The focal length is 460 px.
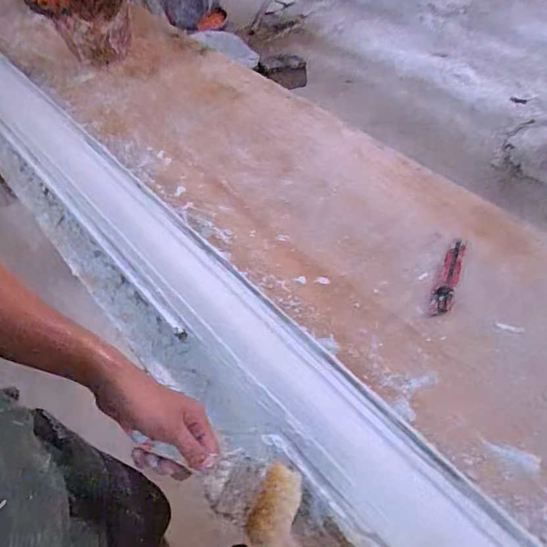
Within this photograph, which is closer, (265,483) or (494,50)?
(265,483)

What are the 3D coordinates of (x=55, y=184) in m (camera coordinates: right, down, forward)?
(-0.407, -0.166, 0.864)

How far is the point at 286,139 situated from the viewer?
934 millimetres

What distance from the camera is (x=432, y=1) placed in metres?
2.353

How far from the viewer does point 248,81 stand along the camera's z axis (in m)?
1.029

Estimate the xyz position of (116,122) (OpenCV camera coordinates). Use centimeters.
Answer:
(-35.4, -34.1, 104.6)

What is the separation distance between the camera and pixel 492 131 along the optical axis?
1973 mm

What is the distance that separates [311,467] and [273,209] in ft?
1.498

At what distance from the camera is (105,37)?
1.140m

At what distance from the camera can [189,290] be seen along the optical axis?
2.229ft

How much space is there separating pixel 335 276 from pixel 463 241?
0.670ft

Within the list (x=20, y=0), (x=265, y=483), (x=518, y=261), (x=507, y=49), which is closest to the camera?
(x=265, y=483)

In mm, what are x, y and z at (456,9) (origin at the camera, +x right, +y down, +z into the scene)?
(923, -1330, 2335)

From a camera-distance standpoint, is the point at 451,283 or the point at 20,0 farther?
the point at 20,0

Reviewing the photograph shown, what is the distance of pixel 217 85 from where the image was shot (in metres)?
1.072

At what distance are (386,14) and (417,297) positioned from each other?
222.5 centimetres

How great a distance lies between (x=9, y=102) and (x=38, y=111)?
0.107 meters

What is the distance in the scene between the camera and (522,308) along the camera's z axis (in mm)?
635

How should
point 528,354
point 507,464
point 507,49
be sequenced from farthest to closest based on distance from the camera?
point 507,49 → point 528,354 → point 507,464

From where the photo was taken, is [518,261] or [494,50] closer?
[518,261]

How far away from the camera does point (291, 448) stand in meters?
0.538

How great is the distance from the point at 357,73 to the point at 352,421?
2.054 meters

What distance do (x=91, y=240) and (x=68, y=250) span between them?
0.059 m
